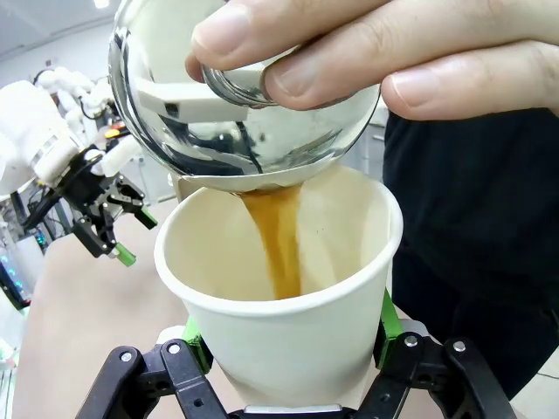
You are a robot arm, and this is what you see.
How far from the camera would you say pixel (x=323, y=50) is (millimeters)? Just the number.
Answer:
72
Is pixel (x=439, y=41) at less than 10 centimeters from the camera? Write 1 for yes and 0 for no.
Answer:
1
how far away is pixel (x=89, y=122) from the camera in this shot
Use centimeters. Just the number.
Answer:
224.4
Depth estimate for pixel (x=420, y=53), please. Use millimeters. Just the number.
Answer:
68
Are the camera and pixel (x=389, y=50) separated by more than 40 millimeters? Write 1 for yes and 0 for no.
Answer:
1
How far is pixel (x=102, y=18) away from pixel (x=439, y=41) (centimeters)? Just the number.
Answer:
643.8
